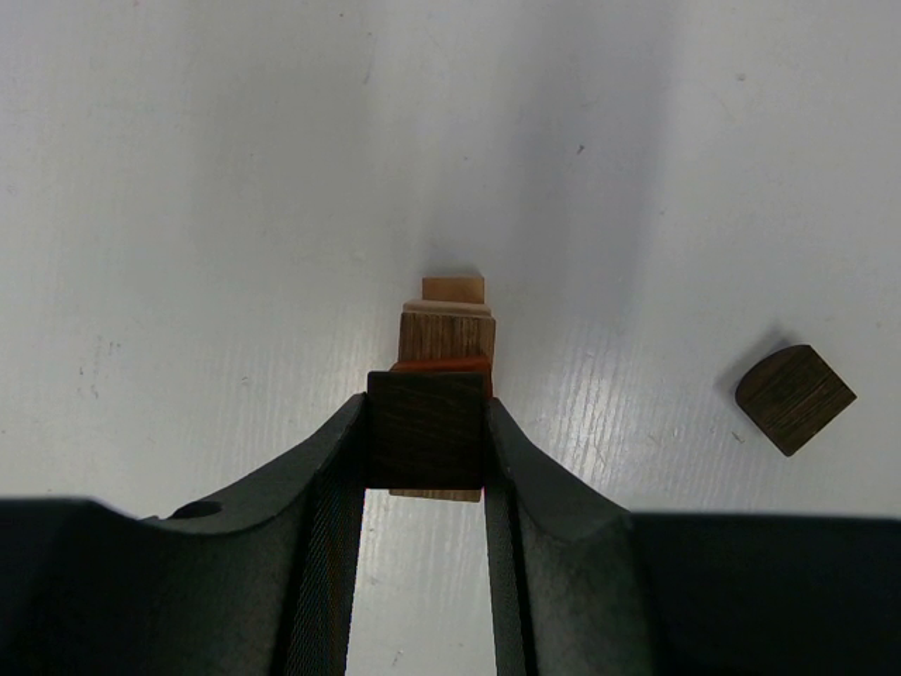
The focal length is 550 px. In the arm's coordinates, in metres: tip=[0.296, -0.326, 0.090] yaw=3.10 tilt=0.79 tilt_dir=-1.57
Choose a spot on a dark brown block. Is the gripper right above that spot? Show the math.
Dark brown block: pixel (425, 441)
Going straight down, the gripper lands at: (426, 406)
Error right in the picture ≈ 0.001 m
Error up in the picture ≈ -0.006 m
Picture right, in the arm's axes = (cos(yaw), sin(yaw)) = (cos(3.10), sin(3.10)) = (-0.999, 0.042)
Picture up, in the arm's axes = (-sin(yaw), cos(yaw)) = (-0.042, -0.999)
Move = error right × picture right + error up × picture up = 0.001 × (-0.999, 0.042) + (-0.006) × (-0.042, -0.999) = (-0.001, 0.006) m
Goal = tip + move = (0.296, -0.326) + (-0.001, 0.006) = (0.295, -0.320) m
Length of the move = √((-0.001)² + 0.006²) = 0.006 m
Lined up (within 0.02 m)? 0.006 < 0.02, so yes
